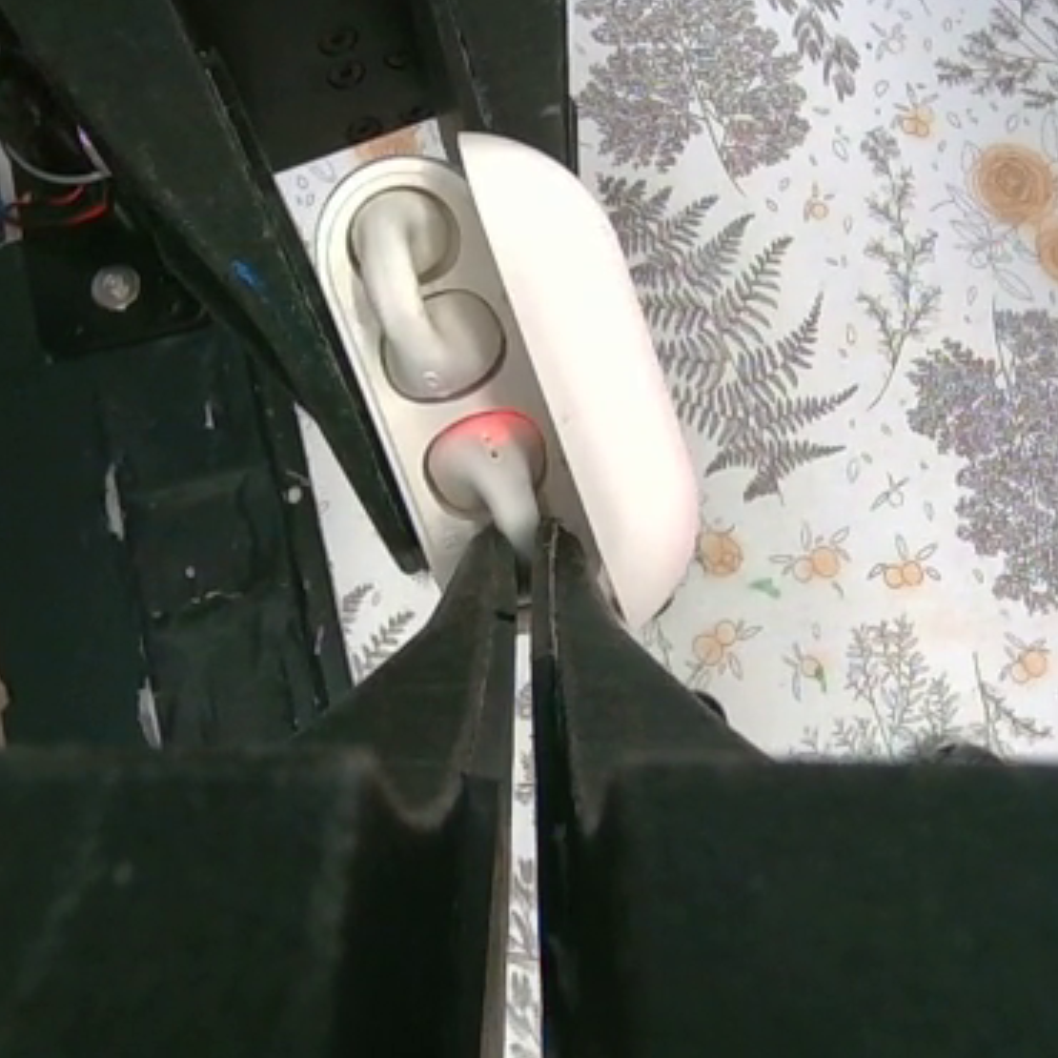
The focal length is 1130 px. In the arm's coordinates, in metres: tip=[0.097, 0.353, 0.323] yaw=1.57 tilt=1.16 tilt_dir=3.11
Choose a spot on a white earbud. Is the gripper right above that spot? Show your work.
White earbud: at (484, 464)
Spot straight below the gripper: (493, 681)
Error right in the image ~ -0.006 m
Error up in the image ~ 0.011 m
Image right, in the arm's axes = (cos(yaw), sin(yaw)) = (cos(1.57), sin(1.57)) = (0.001, 1.000)
Image up, in the arm's axes = (-sin(yaw), cos(yaw)) = (-1.000, 0.001)
Move = error right * image right + error up * image up = -0.006 * (0.001, 1.000) + 0.011 * (-1.000, 0.001) = (-0.011, -0.006) m
Target = tip + move = (0.097, 0.353) + (-0.011, -0.006) = (0.086, 0.347) m
Distance to move = sqrt((-0.011)**2 + (-0.006)**2) = 0.013 m
Lined up (within 0.02 m)? 0.013 < 0.02, so yes
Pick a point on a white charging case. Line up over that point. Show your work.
White charging case: at (541, 255)
Spot straight below the gripper: (493, 681)
Error right in the image ~ 0.000 m
Error up in the image ~ 0.031 m
Image right, in the arm's axes = (cos(yaw), sin(yaw)) = (cos(1.57), sin(1.57)) = (0.001, 1.000)
Image up, in the arm's axes = (-sin(yaw), cos(yaw)) = (-1.000, 0.001)
Move = error right * image right + error up * image up = 0.000 * (0.001, 1.000) + 0.031 * (-1.000, 0.001) = (-0.031, 0.000) m
Target = tip + move = (0.097, 0.353) + (-0.031, 0.000) = (0.066, 0.353) m
Distance to move = sqrt((-0.031)**2 + 0.000**2) = 0.031 m
Lined up to begin with (within 0.02 m)? 0.031 >= 0.02, so no
